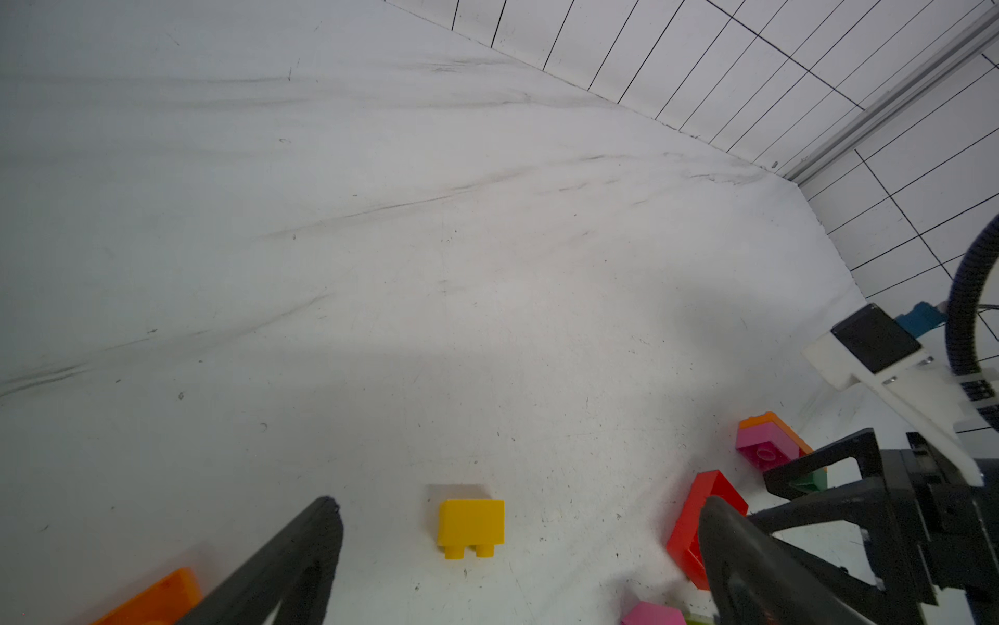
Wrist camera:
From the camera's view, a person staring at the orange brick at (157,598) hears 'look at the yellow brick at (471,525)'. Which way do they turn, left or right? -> Right
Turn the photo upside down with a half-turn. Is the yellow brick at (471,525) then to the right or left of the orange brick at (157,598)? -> Left
